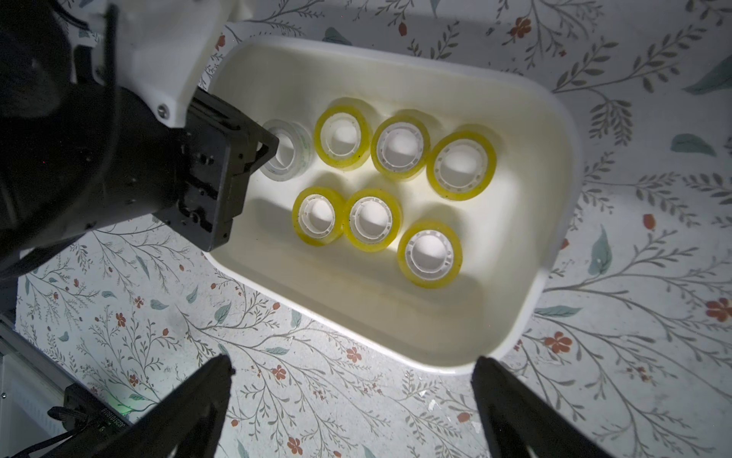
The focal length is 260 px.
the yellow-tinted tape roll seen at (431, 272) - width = 4.8 cm
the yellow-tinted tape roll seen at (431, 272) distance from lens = 20.3 cm
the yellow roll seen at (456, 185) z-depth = 19.4 cm
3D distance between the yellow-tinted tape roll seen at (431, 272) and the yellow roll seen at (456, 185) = 6.6 cm
